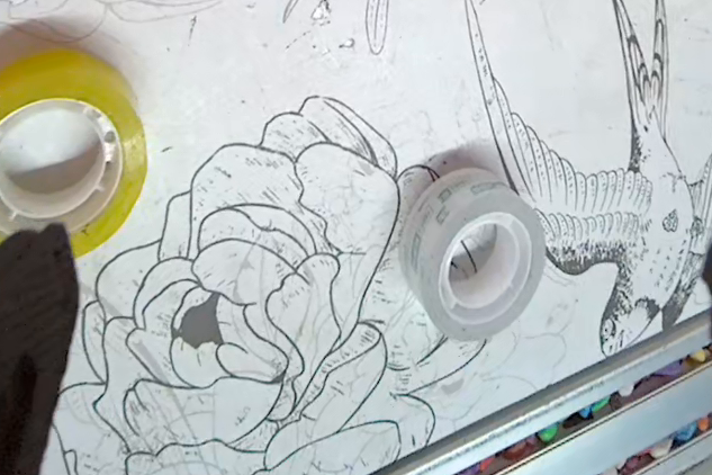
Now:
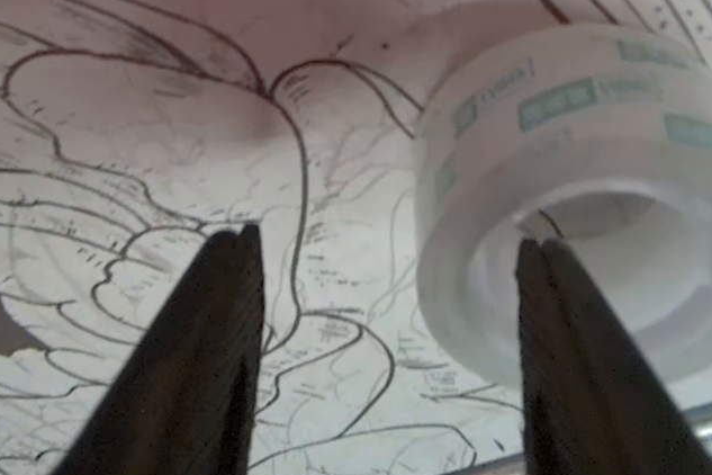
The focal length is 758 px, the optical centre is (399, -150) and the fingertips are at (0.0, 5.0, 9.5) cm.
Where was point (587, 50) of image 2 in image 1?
[502, 175]
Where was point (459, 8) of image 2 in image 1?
[472, 149]
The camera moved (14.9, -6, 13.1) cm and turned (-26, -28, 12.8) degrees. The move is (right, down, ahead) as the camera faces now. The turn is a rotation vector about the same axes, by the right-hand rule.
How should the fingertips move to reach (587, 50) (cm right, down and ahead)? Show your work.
Match in image 1: (502, 175)
Lens distortion: small
With the camera's turn undone = (502, 175) rotated by (26, 28, -12.8) degrees = (963, -243)
Parallax in x = 963 - 587 = 376 px
Pixels from centre = 963 - 399 = 564 px
Depth = (focal length * move right - pixels from centre * move ahead) / parallax = (758 * 14.9 - 564 * 13.1) / 376 = (11294.2 - 7388.4) / 376 = 3905.8 / 376 = 10.4 cm
Right of the camera = (x - centre x) * depth / focal length = (587 - 399) * 10.4 / 758 = 2.6 cm
Down from the camera = (y - centre y) * depth / focal length = (50 - (-150)) * 10.4 / 758 = 2.7 cm
Offset = (right, down, depth) - fingertips = (2.6, 2.7, 10.4) - (0.0, 5.0, 9.5) = (2.6, -2.3, 0.9) cm
Between the fingers? no
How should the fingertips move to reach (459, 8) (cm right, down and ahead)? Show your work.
Match in image 1: (472, 149)
Lens distortion: small
With the camera's turn undone = (472, 149) rotated by (26, 28, -12.8) degrees = (920, -264)
Parallax in x = 920 - 459 = 461 px
Pixels from centre = 920 - 399 = 521 px
Depth = (focal length * move right - pixels from centre * move ahead) / parallax = (758 * 14.9 - 521 * 13.1) / 461 = (11294.2 - 6825.1) / 461 = 4469.1 / 461 = 9.7 cm
Right of the camera = (x - centre x) * depth / focal length = (459 - 399) * 9.7 / 758 = 0.8 cm
Down from the camera = (y - centre y) * depth / focal length = (8 - (-150)) * 9.7 / 758 = 2.0 cm
Offset = (right, down, depth) - fingertips = (0.8, 2.0, 9.7) - (0.0, 5.0, 9.5) = (0.8, -3.0, 0.2) cm
Between the fingers? no
